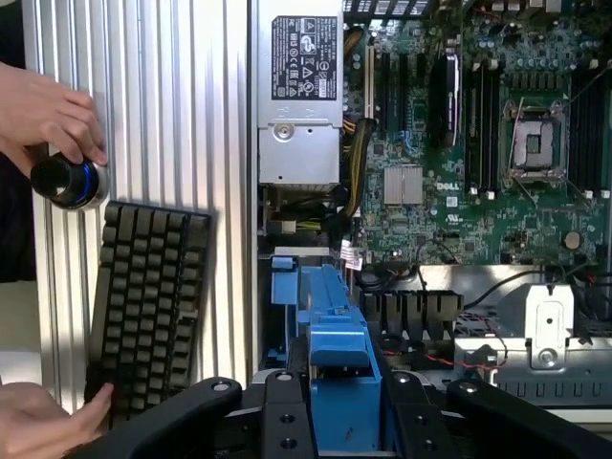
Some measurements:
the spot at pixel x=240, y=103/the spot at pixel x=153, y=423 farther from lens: The spot at pixel x=240, y=103
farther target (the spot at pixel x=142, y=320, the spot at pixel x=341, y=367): The spot at pixel x=142, y=320
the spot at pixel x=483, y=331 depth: 15.6 inches
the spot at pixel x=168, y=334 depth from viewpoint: 17.3 inches
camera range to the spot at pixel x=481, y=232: 17.7 inches
